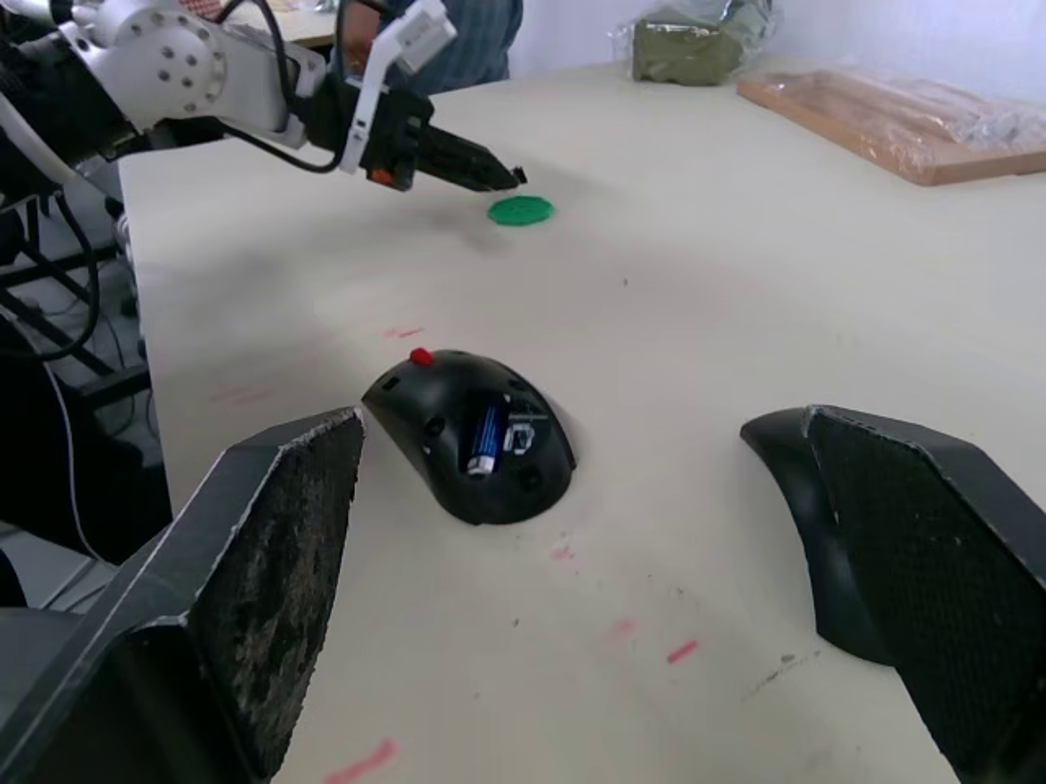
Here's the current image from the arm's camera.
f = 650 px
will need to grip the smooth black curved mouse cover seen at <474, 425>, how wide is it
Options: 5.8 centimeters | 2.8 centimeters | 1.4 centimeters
5.8 centimeters
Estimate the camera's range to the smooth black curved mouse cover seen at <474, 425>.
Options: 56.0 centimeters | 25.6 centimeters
25.6 centimeters
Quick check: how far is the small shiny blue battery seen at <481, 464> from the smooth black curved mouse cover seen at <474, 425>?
1.8 centimeters
